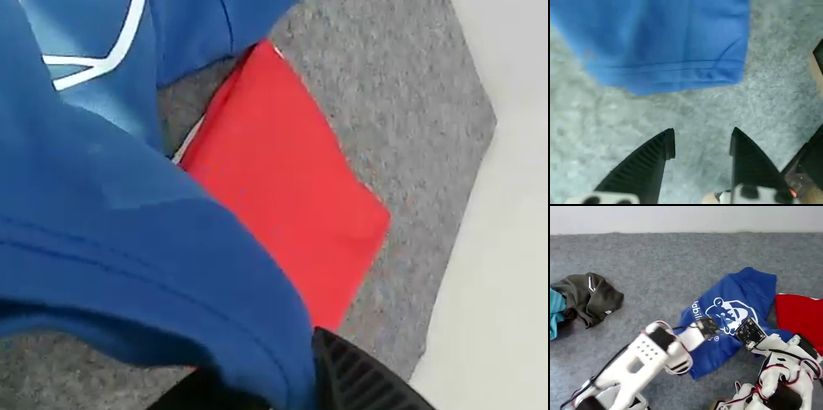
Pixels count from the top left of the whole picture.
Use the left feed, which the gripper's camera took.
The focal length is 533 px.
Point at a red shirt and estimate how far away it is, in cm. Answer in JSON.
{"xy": [276, 166], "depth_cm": 28.5}
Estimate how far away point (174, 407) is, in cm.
10.1
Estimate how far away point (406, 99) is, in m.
0.478
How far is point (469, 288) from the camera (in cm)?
57.2
